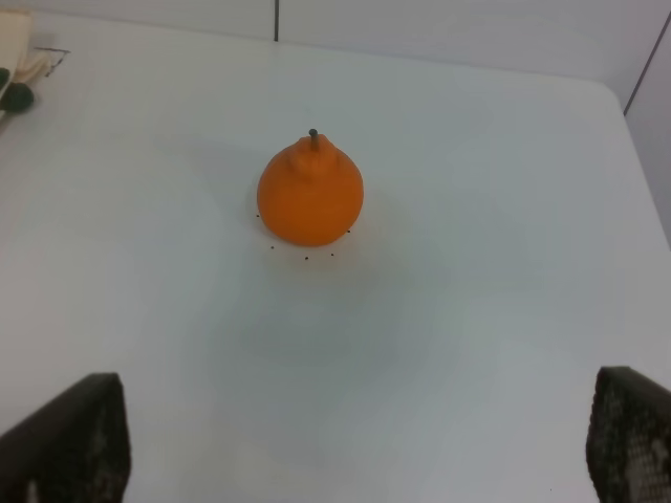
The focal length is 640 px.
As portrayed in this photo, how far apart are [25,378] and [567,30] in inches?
24.17

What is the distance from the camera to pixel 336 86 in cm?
66.5

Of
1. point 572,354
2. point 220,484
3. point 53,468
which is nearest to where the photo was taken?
point 53,468

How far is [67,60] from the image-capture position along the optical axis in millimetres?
658

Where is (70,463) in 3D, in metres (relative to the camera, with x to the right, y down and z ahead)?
(-0.039, 0.031, 0.095)

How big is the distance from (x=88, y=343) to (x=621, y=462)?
15.47 inches

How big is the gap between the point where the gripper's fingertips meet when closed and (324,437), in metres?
0.295

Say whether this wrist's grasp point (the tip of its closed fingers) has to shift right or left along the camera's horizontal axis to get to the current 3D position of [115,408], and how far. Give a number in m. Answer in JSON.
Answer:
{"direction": "left", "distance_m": 0.041}

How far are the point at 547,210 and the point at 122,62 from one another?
448 millimetres

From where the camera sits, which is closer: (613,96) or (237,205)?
(237,205)

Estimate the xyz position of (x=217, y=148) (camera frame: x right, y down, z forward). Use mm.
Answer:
(-110, -95, 584)

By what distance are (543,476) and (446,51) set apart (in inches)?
19.15

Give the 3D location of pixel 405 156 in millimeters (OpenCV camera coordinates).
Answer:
(63, -90, 596)

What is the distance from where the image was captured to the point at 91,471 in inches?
4.01

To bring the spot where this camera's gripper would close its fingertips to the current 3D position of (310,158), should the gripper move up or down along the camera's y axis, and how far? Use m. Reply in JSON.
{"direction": "up", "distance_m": 0.098}

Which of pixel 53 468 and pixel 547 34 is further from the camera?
pixel 547 34

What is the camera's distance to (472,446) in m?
0.405

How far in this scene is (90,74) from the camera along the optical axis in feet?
2.114

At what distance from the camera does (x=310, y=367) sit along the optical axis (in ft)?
1.430

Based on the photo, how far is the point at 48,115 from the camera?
0.596 m

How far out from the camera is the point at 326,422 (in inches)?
16.11

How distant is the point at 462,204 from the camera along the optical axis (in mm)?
557

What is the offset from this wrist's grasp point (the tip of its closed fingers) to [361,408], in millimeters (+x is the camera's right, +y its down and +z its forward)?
(13, 72, 298)

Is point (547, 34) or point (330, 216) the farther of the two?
point (547, 34)

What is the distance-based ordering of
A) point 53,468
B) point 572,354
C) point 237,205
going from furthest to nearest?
point 237,205
point 572,354
point 53,468

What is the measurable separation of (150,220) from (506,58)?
1.444ft

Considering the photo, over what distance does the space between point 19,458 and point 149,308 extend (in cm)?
38.6
